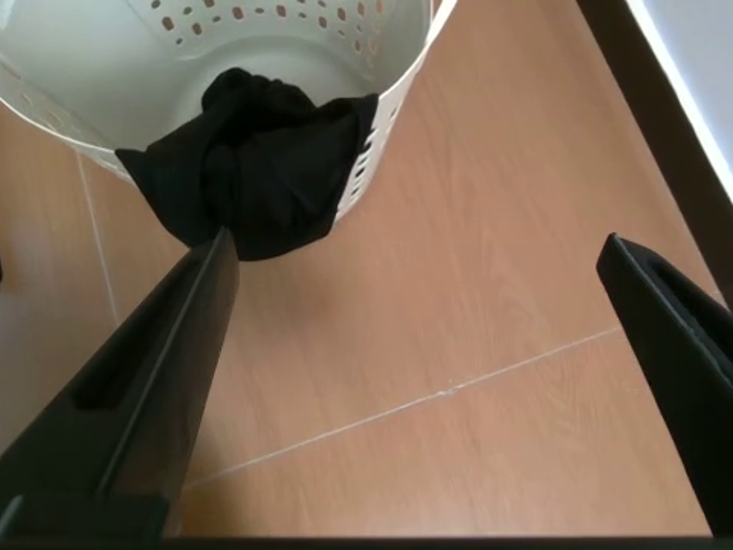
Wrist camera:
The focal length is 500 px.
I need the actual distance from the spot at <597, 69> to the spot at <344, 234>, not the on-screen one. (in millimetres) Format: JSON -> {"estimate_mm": 476}
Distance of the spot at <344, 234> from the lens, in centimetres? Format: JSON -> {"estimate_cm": 69.8}
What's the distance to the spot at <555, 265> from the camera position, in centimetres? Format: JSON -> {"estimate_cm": 68.7}
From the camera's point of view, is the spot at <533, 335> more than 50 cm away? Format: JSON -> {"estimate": true}
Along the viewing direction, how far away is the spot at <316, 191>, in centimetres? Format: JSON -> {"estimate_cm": 39.2}
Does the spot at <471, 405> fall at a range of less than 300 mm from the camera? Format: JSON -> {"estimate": false}
